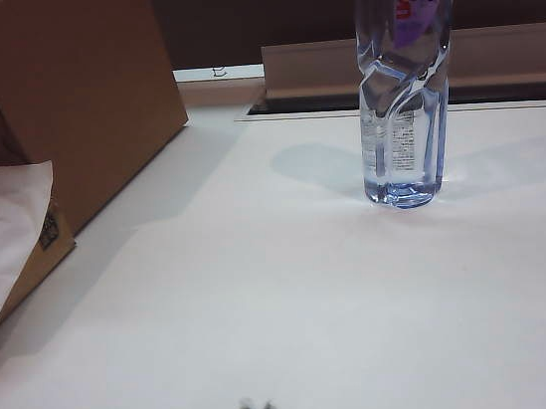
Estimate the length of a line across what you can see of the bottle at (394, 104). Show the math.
Physical size ≈ 6.1 cm
Endpoints: (359, 104), (447, 104)
Size in the image = 447 − 359 = 88 px
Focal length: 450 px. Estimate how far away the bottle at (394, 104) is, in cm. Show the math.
Distance from the camera = focal length × physical size ÷ size in the image = 450 × 6.1 ÷ 88 = 31.2 cm
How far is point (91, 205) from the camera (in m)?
0.392
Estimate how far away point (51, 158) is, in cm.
34.8
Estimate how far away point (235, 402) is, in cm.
23.4
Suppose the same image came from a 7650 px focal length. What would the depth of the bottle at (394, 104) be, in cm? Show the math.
Distance from the camera = focal length × physical size ÷ size in the image = 7650 × 6.1 ÷ 88 = 530.3 cm
